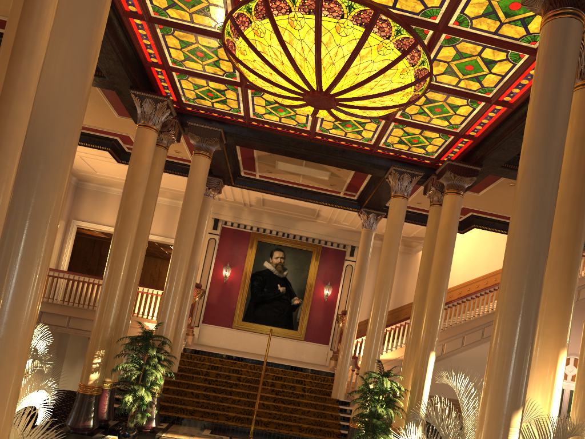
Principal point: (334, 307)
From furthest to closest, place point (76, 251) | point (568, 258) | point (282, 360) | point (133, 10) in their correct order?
1. point (76, 251)
2. point (282, 360)
3. point (133, 10)
4. point (568, 258)

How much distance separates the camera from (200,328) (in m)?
17.1

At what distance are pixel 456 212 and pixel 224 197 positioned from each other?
29.9 ft

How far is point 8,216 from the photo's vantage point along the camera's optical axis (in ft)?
11.9

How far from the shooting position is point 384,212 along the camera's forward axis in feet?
42.3

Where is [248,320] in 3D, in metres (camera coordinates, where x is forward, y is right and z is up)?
(17.32, -2.88, -0.45)

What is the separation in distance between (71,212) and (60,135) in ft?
49.7

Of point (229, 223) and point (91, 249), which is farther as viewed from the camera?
point (91, 249)

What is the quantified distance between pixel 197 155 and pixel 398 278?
34.1 feet

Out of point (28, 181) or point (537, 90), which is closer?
point (28, 181)

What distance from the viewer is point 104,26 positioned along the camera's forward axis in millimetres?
3955

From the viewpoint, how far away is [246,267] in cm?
1737

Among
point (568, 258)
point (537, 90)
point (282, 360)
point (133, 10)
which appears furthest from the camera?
point (282, 360)

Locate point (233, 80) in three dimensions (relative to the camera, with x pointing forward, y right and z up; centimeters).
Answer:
(807, -164, 370)

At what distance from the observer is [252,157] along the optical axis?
1152 centimetres

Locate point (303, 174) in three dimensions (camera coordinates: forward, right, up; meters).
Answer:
(12.03, -0.72, 3.24)

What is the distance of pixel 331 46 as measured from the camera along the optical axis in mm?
6050

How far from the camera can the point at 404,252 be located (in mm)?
18413

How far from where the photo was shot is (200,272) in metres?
17.5

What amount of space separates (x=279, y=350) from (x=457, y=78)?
1199cm

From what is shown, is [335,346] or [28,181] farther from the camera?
[335,346]

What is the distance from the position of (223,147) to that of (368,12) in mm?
5414

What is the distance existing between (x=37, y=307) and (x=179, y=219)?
5.84 m
